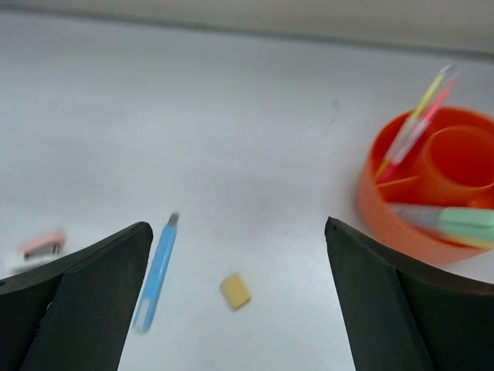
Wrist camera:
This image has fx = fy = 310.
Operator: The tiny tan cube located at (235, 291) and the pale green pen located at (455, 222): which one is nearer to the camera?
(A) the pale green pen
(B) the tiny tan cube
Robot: A
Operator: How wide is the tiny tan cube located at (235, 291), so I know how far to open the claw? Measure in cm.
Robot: 2.6 cm.
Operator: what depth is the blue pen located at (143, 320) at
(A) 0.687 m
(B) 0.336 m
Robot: B
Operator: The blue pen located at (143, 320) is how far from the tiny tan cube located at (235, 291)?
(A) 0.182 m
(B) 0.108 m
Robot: B
